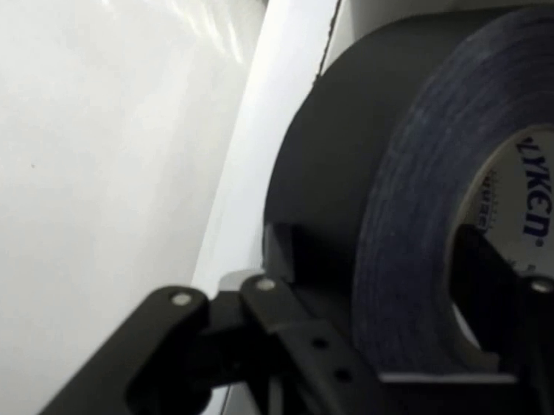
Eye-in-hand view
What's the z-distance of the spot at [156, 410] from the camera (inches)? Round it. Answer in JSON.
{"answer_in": 4}
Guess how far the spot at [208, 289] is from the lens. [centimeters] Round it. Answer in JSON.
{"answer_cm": 23}
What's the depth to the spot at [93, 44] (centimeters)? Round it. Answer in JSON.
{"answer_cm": 19}
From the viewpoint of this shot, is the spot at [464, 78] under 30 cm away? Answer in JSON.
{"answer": true}
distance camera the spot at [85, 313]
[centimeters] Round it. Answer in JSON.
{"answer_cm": 22}
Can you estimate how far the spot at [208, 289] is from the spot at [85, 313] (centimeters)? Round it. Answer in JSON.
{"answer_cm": 5}
